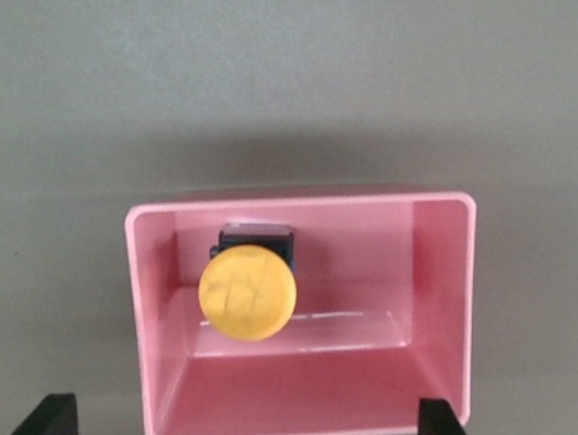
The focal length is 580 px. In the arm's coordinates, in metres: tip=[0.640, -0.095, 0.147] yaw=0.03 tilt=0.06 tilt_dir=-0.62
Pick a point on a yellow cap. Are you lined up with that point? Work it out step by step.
Yellow cap: at (249, 288)
Going straight down, the gripper lands at: (254, 327)
Gap right in the picture ≈ -0.002 m
Gap up in the picture ≈ 0.016 m
Picture right, in the arm's axes = (cos(yaw), sin(yaw)) = (cos(0.03), sin(0.03)) = (1.000, 0.030)
Picture up, in the arm's axes = (-sin(yaw), cos(yaw)) = (-0.030, 1.000)
Move = gap right · picture right + gap up · picture up = -0.002 · (1.000, 0.030) + 0.016 · (-0.030, 1.000) = (-0.002, 0.016) m
Goal = tip + move = (0.640, -0.095) + (-0.002, 0.016) = (0.638, -0.079) m
Length of the move = √((-0.002)² + 0.016²) = 0.016 m
Lined up (within 0.02 m)? 0.016 < 0.02, so yes
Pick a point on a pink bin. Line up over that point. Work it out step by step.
Pink bin: at (375, 338)
Going straight down, the gripper lands at: (254, 327)
Gap right in the picture ≈ 0.066 m
Gap up in the picture ≈ -0.040 m
Picture right, in the arm's axes = (cos(yaw), sin(yaw)) = (cos(0.03), sin(0.03)) = (1.000, 0.030)
Picture up, in the arm's axes = (-sin(yaw), cos(yaw)) = (-0.030, 1.000)
Move = gap right · picture right + gap up · picture up = 0.066 · (1.000, 0.030) + (-0.040) · (-0.030, 1.000) = (0.067, -0.038) m
Goal = tip + move = (0.640, -0.095) + (0.067, -0.038) = (0.707, -0.133) m
Length of the move = √(0.067² + (-0.038)²) = 0.077 m
Lined up to begin with (within 0.02 m)? 0.077 ≥ 0.02, so no
